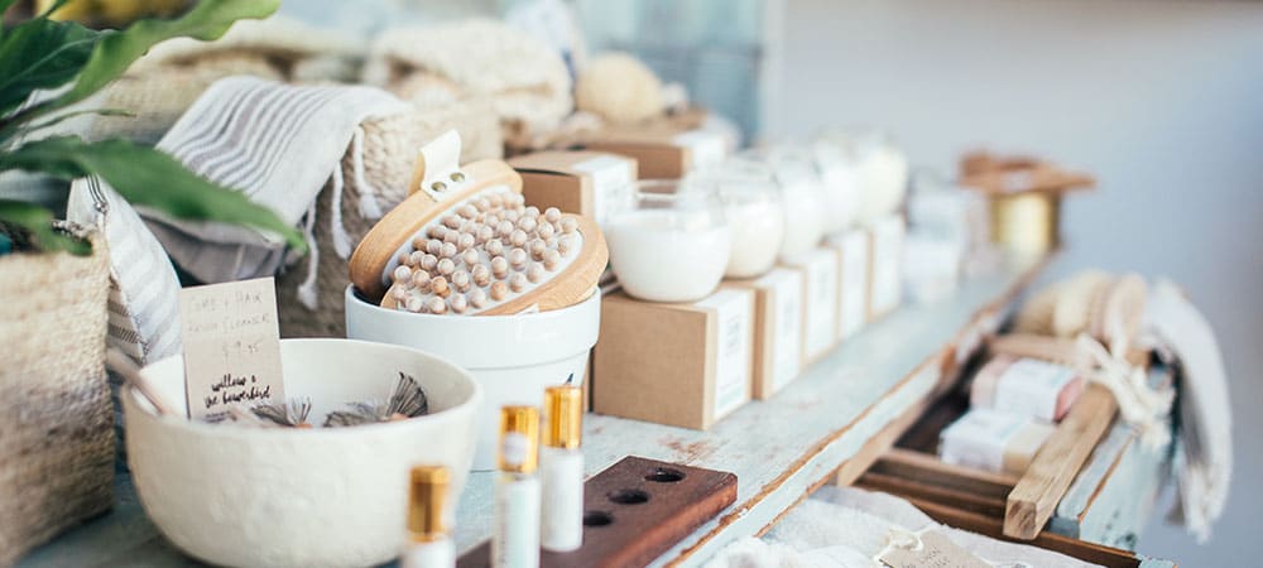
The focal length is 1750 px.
what is distance of the glass candle jar at pixel (668,241) to the camera
(Unit: m) -> 1.23 m.
Given the kraft paper box at pixel (675,359) and the handwritten price tag at pixel (230,346), return the one farther from the camera. -> The kraft paper box.
Camera-to-spot at pixel (678,379) range? (Unit: m) -> 1.25 m.
Tell me the distance from the viewpoint to the white ceramic pot at pixel (490,352). (Unit: m) -> 1.11 m.
